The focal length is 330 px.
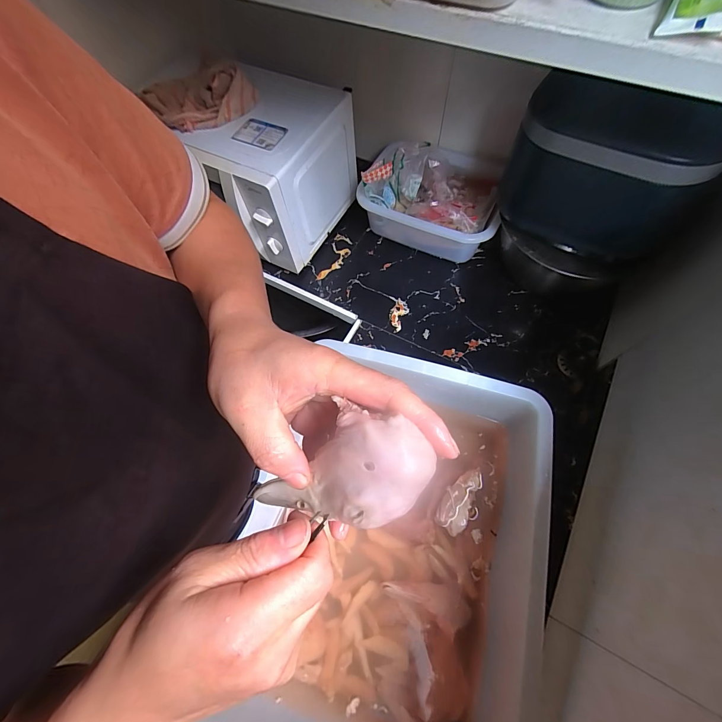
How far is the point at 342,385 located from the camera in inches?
6.85

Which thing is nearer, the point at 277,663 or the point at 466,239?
the point at 277,663

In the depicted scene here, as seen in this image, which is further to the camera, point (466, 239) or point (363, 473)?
point (466, 239)

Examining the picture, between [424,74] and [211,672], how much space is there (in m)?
0.804

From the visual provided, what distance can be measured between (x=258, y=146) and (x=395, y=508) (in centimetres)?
63.7

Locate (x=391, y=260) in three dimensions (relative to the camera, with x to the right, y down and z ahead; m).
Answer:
(0.069, -0.227, 0.753)

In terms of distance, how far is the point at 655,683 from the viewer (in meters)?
0.264

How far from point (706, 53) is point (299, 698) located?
77.9 centimetres

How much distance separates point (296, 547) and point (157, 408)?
0.483ft

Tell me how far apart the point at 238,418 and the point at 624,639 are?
0.408 meters

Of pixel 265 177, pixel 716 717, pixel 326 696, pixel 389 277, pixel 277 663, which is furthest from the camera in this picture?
pixel 389 277

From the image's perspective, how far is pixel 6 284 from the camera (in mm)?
156

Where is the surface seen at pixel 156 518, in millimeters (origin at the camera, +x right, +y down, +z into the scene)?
(-149, 114, 242)

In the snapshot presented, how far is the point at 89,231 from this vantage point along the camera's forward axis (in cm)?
19.4

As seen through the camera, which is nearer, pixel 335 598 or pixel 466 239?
pixel 335 598

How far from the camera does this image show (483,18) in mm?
282

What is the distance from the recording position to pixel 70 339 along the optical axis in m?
0.184

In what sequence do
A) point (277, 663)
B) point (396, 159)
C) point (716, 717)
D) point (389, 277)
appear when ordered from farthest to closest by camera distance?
point (389, 277)
point (396, 159)
point (716, 717)
point (277, 663)

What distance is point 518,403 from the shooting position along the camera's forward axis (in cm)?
48.5

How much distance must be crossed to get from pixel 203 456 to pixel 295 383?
0.159 meters

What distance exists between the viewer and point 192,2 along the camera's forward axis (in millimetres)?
543

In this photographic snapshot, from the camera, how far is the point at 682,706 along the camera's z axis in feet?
0.790

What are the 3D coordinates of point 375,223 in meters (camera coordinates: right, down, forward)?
(0.032, -0.306, 0.739)
